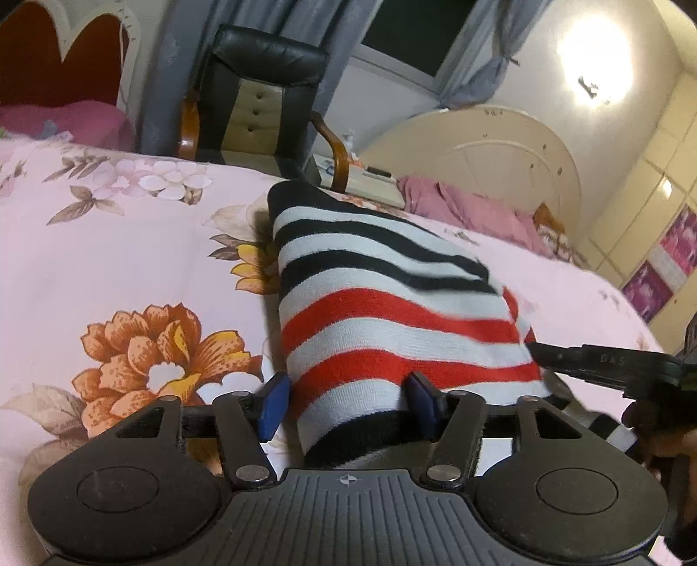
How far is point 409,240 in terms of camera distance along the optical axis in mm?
250

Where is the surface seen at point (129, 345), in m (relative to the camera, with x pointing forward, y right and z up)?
(0.141, -0.115, -0.022)

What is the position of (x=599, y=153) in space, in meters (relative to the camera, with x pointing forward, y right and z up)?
(1.658, 1.798, 1.076)

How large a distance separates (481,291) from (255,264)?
17.6 cm

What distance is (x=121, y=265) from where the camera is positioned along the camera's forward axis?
16.6 cm

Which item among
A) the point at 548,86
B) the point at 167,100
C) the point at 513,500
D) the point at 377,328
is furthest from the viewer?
the point at 548,86

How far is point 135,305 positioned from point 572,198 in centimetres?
259.7

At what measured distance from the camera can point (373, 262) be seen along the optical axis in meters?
0.193

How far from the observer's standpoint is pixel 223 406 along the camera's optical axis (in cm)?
9.1

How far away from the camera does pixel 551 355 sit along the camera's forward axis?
8.53 inches

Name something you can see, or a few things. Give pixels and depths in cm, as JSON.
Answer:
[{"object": "striped garment", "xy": [384, 314], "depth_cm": 16.5}, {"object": "bed", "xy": [130, 270], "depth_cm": 16.7}]

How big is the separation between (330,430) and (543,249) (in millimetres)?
2067

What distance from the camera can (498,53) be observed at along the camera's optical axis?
1124 millimetres

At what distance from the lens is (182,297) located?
175 mm

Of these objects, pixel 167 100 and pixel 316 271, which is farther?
pixel 167 100

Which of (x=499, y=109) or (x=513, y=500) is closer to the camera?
(x=513, y=500)

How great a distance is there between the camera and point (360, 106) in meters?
1.334

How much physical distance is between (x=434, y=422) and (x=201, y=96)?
1177 mm
